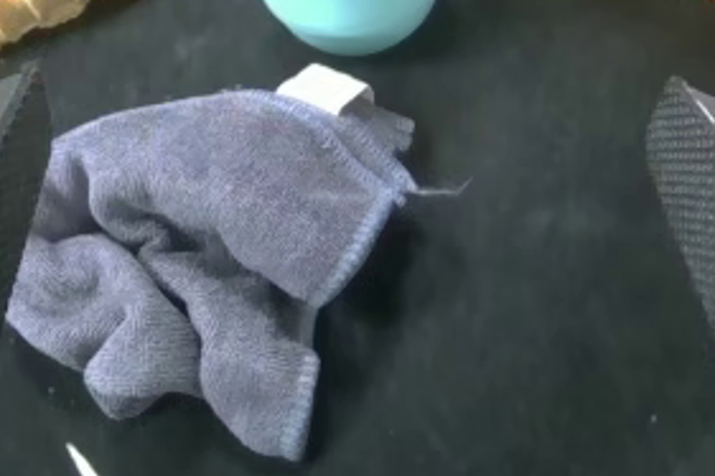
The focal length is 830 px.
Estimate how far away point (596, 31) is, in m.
0.304
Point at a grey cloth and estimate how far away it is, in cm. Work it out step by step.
Location: (204, 263)
Opposite edges: (107, 414), (316, 65)
Apparent size = sqrt((316 - 107)^2 + (414 - 65)^2) = 407 px
Physical size ≈ 13.6 cm
Distance from the camera = focal length * physical size / apparent size = 830 * 13.6 / 407 = 27.7 cm
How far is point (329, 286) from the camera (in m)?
0.251
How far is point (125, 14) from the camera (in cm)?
36.5
